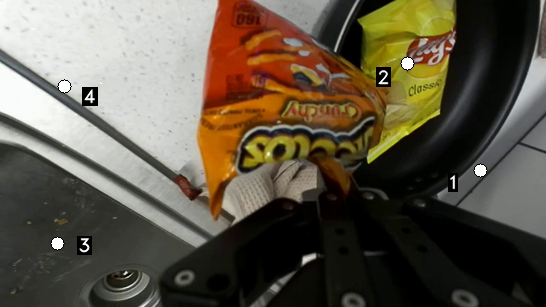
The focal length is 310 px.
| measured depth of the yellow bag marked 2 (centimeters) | 28.0 |
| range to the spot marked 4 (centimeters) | 22.2 |
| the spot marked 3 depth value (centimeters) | 39.3 |
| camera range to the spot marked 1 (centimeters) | 51.8 |
